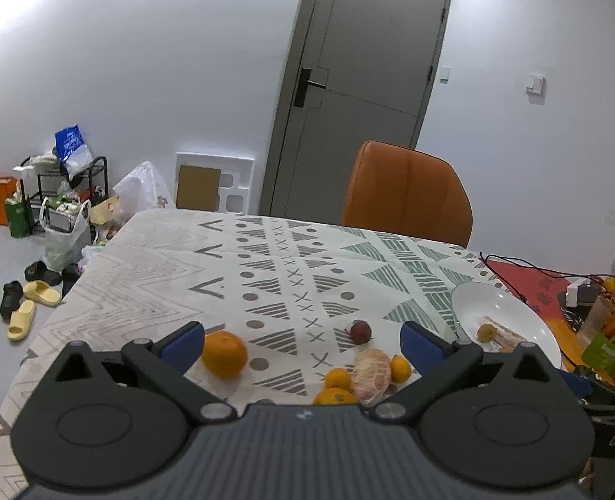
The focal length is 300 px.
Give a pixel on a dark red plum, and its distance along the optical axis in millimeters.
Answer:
(361,332), 312 millimeters

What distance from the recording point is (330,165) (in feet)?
5.671

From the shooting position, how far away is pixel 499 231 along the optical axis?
1067 millimetres

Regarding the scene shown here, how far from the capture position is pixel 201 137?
1527 mm

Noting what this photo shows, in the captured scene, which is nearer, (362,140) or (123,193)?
(123,193)

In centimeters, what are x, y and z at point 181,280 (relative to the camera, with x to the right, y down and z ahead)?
(-15.4, 3.7, 34.1)

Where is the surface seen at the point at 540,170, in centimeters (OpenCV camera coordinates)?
(88.3, -30.1, 84.0)

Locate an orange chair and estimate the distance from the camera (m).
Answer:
(407, 194), 0.870 m

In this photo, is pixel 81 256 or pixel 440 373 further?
pixel 81 256

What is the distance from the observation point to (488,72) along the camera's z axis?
1.063m

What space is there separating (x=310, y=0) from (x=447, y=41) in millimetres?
856

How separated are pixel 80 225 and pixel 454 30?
237.8 cm

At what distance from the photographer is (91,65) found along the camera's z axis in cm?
113.8

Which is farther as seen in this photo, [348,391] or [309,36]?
[309,36]

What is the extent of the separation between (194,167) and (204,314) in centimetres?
146.0

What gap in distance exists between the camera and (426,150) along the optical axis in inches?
64.12

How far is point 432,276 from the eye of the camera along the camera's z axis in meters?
0.475

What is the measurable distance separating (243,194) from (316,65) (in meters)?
0.861

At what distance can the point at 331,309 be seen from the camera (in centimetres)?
35.4
